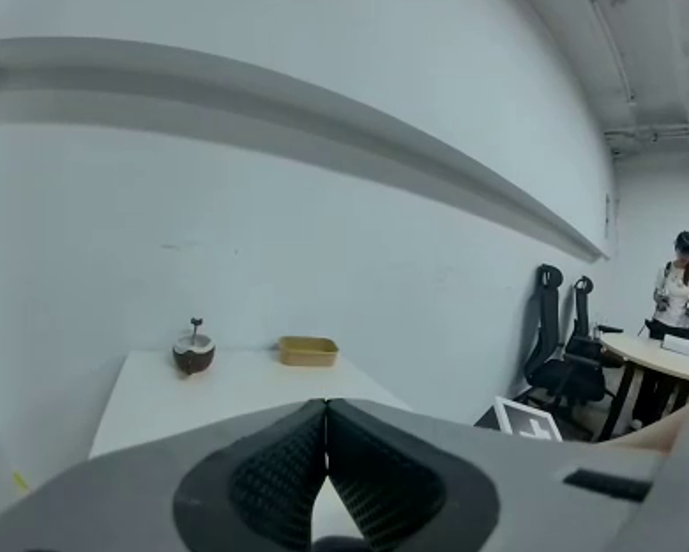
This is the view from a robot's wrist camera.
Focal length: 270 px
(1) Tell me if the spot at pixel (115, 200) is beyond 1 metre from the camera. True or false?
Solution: false
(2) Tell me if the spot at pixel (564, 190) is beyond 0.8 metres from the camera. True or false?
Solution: true
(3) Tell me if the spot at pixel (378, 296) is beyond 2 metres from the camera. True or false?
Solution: false
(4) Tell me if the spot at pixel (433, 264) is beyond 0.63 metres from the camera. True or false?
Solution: true
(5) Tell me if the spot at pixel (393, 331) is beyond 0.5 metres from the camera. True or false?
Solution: true
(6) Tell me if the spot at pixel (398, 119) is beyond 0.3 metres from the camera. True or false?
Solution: true
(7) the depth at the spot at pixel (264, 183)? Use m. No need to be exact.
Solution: 0.72 metres
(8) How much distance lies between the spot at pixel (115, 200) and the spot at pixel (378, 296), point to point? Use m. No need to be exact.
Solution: 0.89 metres
